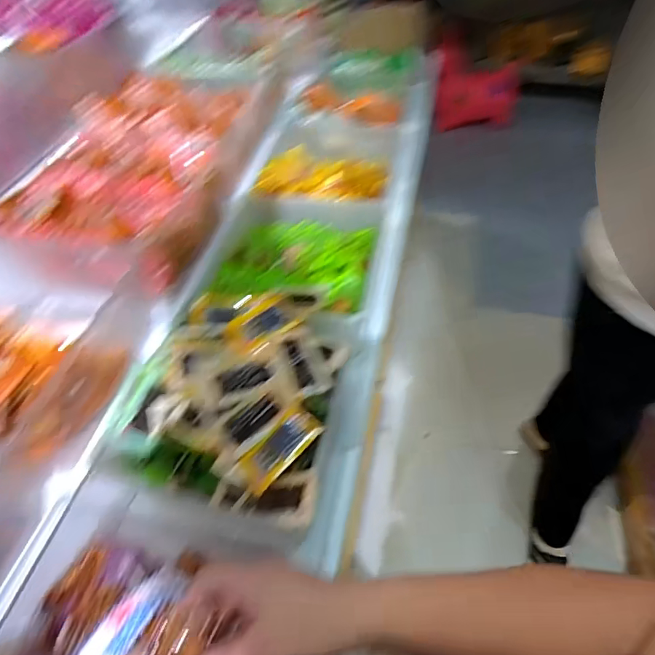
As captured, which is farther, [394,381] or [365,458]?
[394,381]

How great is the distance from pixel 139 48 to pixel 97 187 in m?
0.599

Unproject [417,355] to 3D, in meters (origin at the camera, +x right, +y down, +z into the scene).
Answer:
(0.321, 0.100, 1.640)

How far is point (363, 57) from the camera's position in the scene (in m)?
1.397

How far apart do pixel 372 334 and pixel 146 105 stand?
0.637m

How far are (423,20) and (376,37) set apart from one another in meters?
0.201

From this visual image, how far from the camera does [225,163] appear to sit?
0.844 metres

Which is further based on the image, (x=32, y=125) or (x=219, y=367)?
(x=32, y=125)

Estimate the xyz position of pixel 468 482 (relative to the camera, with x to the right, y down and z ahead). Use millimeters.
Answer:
(404, 443, 1317)

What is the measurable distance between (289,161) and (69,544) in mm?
737

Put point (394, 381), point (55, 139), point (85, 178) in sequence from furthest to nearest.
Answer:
point (394, 381)
point (55, 139)
point (85, 178)

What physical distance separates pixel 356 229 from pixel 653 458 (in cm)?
92.0

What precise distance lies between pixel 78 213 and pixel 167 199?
13.2 centimetres

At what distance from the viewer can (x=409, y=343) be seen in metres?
1.660

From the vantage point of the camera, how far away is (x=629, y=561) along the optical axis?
3.866 feet

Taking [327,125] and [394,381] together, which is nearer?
[327,125]

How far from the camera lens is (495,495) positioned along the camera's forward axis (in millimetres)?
1315

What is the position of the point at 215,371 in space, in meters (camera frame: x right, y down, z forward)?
(-0.151, 0.059, 0.617)

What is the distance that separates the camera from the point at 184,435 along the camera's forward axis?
0.588 metres

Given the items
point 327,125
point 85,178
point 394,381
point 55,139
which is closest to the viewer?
point 85,178

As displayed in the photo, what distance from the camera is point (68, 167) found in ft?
2.462

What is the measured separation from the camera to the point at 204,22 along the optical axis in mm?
1248

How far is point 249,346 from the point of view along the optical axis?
2.132 feet
